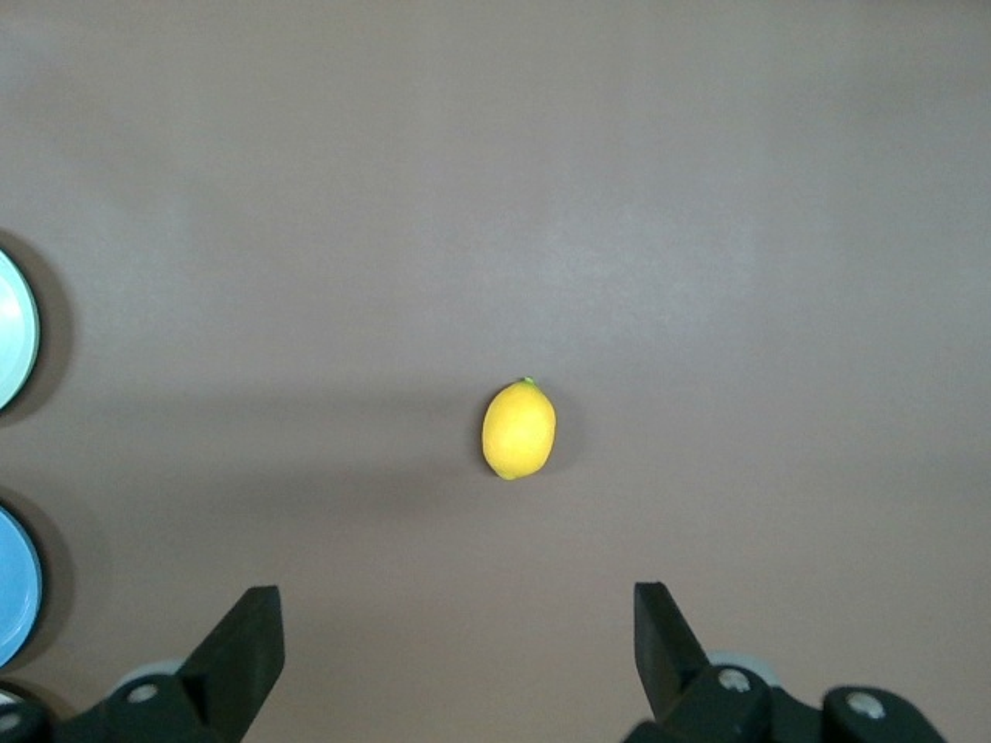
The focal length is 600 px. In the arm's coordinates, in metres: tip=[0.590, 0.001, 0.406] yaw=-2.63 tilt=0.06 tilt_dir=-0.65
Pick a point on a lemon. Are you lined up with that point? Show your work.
Lemon: pixel (517, 426)
Spot straight below the gripper: (493, 416)
Gap right in the picture ≈ 0.021 m
Gap up in the picture ≈ -0.007 m
Picture right, in the arm's axes = (cos(yaw), sin(yaw)) = (cos(-2.63), sin(-2.63)) = (-0.872, -0.490)
Picture up, in the arm's axes = (-sin(yaw), cos(yaw)) = (0.490, -0.872)
Move = gap right × picture right + gap up × picture up = 0.021 × (-0.872, -0.490) + (-0.007) × (0.490, -0.872) = (-0.022, -0.004) m
New position = tip + move = (0.590, 0.001) + (-0.022, -0.004) = (0.568, -0.003) m
Length of the move = √((-0.022)² + (-0.004)²) = 0.022 m
Lined up (within 0.02 m)? 0.022 ≥ 0.02, so no
